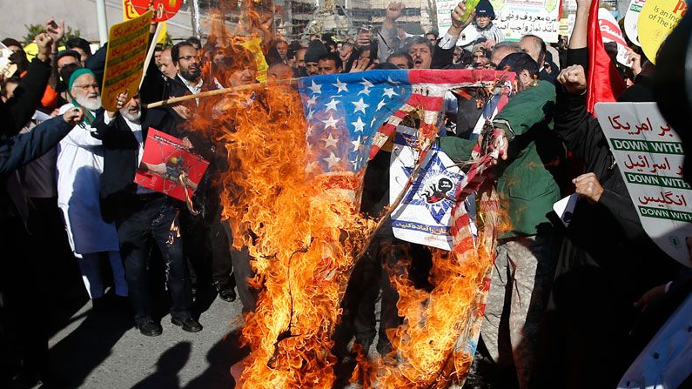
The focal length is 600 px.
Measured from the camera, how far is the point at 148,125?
5.06m

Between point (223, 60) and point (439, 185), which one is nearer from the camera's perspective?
point (439, 185)

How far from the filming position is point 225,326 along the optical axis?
5.51 metres

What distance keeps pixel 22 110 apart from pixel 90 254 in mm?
1825

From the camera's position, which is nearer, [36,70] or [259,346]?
[259,346]

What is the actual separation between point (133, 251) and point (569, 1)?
21.5 meters

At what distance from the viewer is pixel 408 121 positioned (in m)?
4.19

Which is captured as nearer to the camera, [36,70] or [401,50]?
[36,70]

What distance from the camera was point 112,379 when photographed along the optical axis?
14.9 ft

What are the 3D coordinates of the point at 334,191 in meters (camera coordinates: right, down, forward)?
(-0.07, -0.02, 3.81)

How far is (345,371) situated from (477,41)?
7124 millimetres

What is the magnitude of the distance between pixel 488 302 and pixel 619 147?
184 centimetres

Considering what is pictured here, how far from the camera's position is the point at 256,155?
3.91 meters

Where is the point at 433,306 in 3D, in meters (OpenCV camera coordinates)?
(0.59, 0.76, 4.08)

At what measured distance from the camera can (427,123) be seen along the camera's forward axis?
164 inches

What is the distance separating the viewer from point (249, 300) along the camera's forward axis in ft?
16.7

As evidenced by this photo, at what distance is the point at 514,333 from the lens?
393 centimetres

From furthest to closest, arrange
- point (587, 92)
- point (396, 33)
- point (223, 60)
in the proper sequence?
point (396, 33)
point (223, 60)
point (587, 92)

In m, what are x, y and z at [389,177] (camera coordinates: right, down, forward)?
(0.32, -0.13, 4.44)

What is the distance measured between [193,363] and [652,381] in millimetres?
3790

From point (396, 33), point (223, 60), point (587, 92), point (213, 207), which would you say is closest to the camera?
point (587, 92)

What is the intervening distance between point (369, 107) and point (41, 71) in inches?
99.7

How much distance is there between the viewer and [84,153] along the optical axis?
18.5 ft
